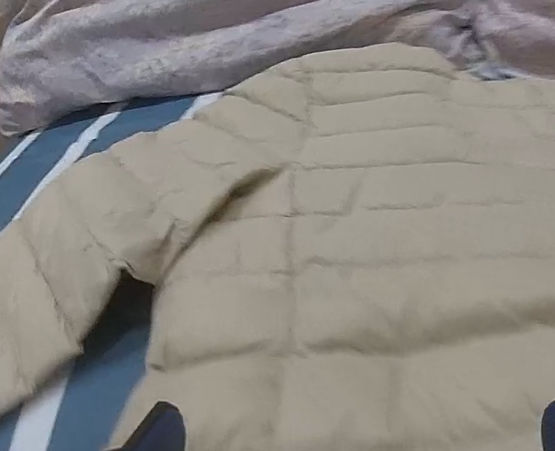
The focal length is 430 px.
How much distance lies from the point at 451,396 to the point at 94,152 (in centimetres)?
39.0

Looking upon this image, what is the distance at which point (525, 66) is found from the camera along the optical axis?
389 mm

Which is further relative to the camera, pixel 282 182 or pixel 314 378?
pixel 282 182

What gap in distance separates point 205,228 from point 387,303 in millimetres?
110

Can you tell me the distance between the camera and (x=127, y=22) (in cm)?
43.3

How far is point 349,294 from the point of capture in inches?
7.21

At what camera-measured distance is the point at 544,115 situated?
28.9cm

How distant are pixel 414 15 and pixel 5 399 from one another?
46.4 cm

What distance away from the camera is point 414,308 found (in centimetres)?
17.0

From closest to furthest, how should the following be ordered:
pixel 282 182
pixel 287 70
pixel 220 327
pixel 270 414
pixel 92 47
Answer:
pixel 270 414 < pixel 220 327 < pixel 282 182 < pixel 287 70 < pixel 92 47

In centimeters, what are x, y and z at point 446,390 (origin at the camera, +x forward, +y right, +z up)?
(14.2, 6.2, -6.1)

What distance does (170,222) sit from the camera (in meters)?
0.23

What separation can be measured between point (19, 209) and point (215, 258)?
261 mm

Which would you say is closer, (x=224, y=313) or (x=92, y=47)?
(x=224, y=313)

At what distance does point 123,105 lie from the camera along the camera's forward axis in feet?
1.60

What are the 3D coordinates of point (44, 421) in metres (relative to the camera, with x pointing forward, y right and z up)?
(0.187, -0.130, -0.095)

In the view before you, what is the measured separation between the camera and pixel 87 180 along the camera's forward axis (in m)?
0.29

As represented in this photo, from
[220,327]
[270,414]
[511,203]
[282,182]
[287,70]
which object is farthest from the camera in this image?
[287,70]

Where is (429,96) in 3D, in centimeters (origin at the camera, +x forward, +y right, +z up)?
(31.2, 11.4, 10.4)

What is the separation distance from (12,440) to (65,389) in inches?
1.82

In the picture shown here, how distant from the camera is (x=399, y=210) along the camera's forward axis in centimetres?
22.4

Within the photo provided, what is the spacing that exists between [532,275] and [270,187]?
0.515 ft

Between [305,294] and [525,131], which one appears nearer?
[305,294]
